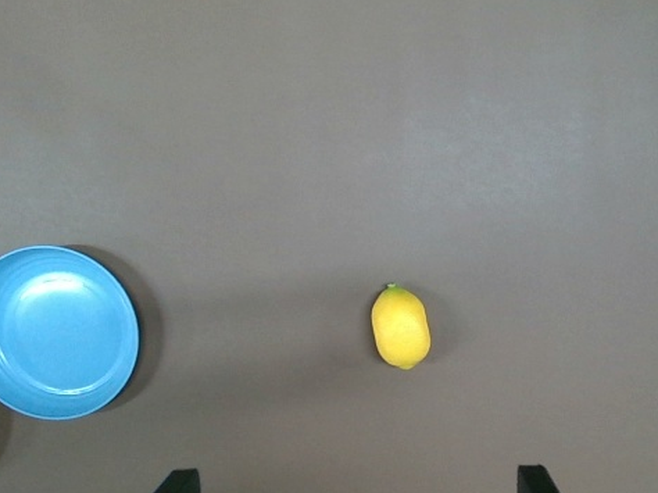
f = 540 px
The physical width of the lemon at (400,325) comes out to fifty-six millimetres.
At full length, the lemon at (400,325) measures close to ninety-five millimetres.
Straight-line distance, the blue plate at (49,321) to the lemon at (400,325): four hundred four millimetres.
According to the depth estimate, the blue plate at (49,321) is six hundred nine millimetres from the camera.
